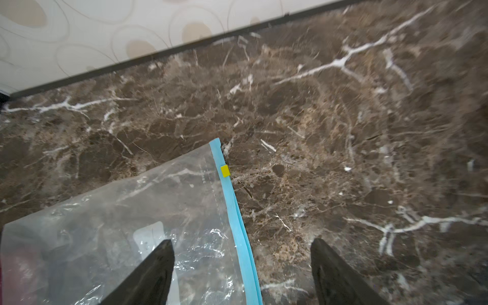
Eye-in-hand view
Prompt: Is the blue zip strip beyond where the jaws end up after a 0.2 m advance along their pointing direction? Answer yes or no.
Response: no

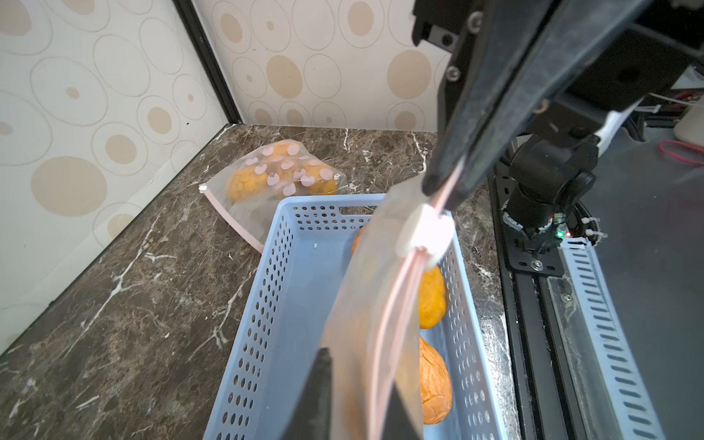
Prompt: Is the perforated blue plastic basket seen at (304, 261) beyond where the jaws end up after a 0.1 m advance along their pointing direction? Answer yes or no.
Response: yes

